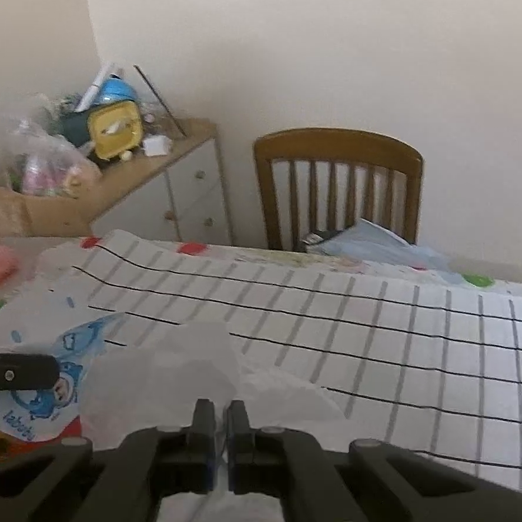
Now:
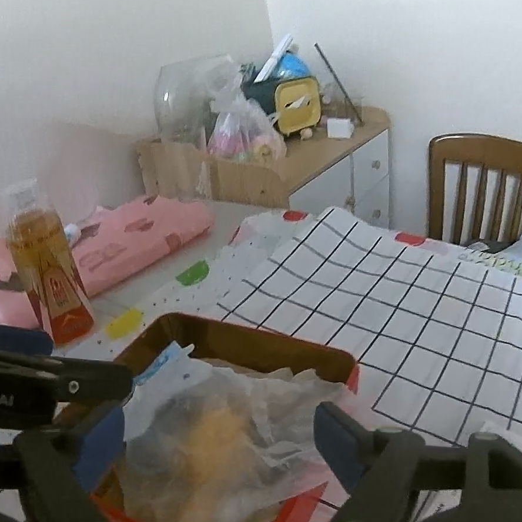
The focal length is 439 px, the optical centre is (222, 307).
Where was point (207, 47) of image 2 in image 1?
[29, 86]
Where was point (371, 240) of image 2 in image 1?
[150, 256]
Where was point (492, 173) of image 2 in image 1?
[322, 164]
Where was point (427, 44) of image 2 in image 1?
[245, 49]
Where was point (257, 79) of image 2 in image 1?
[78, 109]
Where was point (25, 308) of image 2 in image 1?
out of view
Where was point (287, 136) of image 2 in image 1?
[105, 162]
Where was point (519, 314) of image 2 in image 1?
[285, 308]
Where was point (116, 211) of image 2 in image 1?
out of view
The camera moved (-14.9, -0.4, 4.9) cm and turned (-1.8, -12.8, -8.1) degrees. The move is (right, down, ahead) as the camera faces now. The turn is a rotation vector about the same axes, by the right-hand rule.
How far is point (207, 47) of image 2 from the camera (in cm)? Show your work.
In image 1: (29, 86)
Lens distortion: too large to triangulate
Estimated depth ~ 92.8 cm
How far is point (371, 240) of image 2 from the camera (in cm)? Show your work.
In image 1: (150, 256)
Lens distortion: too large to triangulate
Estimated depth ~ 55.3 cm
